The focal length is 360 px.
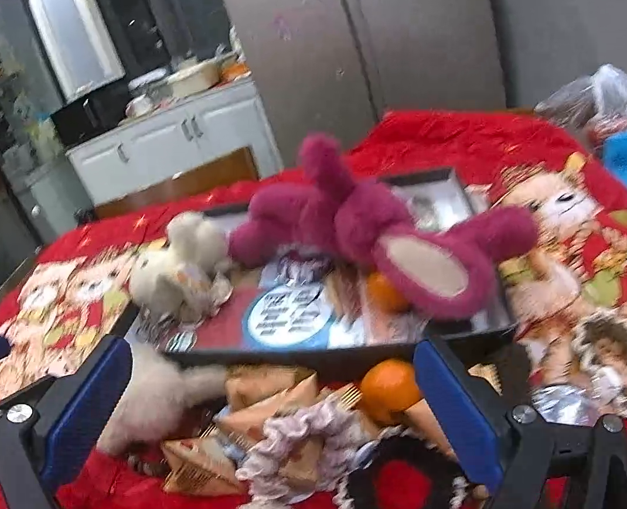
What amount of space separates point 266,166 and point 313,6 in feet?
3.06

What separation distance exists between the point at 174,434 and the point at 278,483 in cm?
9.1

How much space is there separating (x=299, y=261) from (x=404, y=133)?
282 mm

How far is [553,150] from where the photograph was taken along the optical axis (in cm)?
36.5

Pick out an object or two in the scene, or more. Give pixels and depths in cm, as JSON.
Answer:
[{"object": "black-and-white scrunchie", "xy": [402, 496], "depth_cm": 15.9}]

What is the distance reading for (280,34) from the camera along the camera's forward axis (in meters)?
1.03

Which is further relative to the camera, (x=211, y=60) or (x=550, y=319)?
(x=211, y=60)

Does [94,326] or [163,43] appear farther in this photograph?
[163,43]

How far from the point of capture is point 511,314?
0.20 m

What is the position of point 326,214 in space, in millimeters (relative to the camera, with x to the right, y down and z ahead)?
(9, -30, 264)

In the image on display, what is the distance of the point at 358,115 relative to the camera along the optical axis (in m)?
1.20

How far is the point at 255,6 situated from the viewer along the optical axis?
0.97m

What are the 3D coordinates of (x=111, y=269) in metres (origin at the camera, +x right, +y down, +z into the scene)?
(-0.279, 0.024, 0.444)

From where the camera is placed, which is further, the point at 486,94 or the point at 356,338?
the point at 486,94

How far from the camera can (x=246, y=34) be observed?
3.409ft

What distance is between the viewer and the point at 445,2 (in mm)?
917

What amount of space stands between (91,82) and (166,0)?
0.73 metres

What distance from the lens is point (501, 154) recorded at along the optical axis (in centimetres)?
39.1
